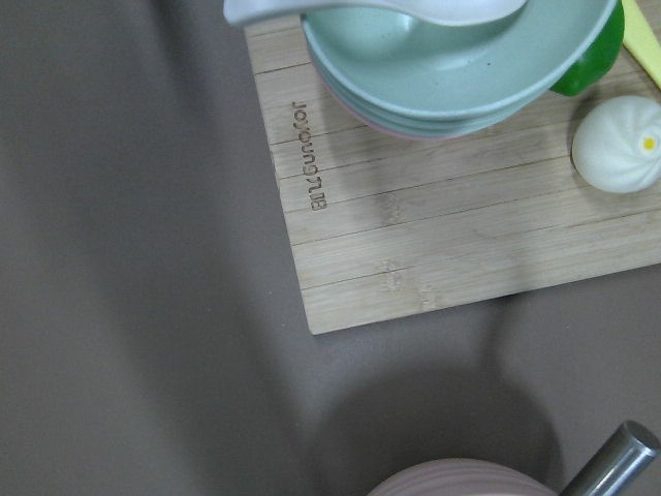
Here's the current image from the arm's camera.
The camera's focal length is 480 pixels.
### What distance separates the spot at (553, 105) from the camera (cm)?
The depth is 31.2 cm.

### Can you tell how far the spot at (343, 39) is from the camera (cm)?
23.6 cm.

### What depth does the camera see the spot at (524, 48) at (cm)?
22.9 cm from the camera.

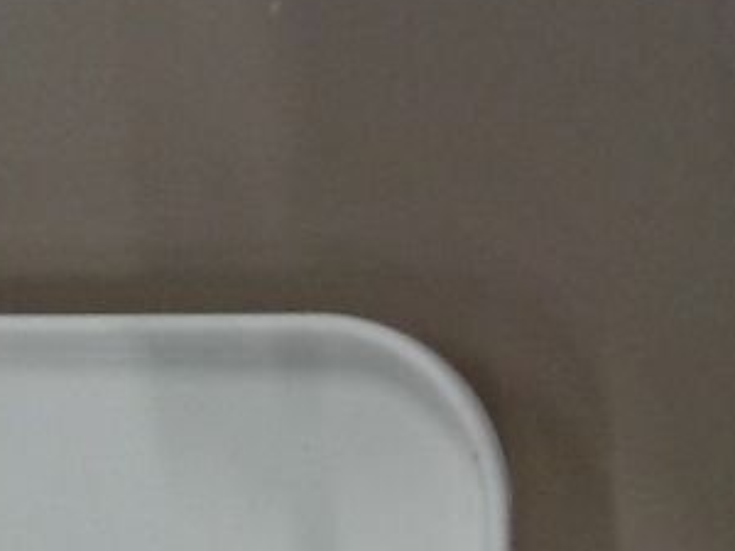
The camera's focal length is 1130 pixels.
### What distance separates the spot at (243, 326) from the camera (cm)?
The depth is 22.6 cm.

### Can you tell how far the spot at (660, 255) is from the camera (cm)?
20.4 cm.

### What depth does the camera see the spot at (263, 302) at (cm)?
23.7 cm from the camera.

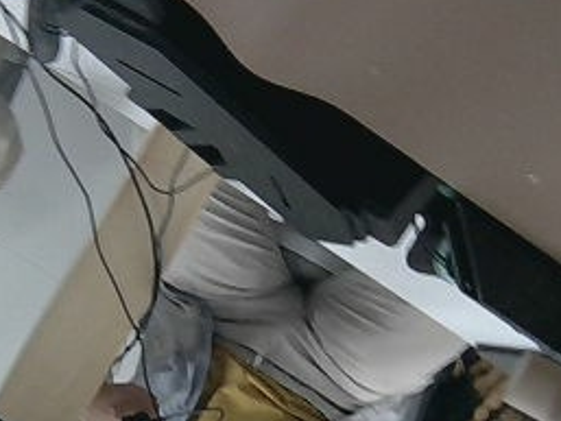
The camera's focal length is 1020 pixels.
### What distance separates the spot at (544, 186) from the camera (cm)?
The depth is 55.9 cm.

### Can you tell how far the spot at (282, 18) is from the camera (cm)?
55.3 cm.

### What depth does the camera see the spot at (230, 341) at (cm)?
164.4 cm from the camera.

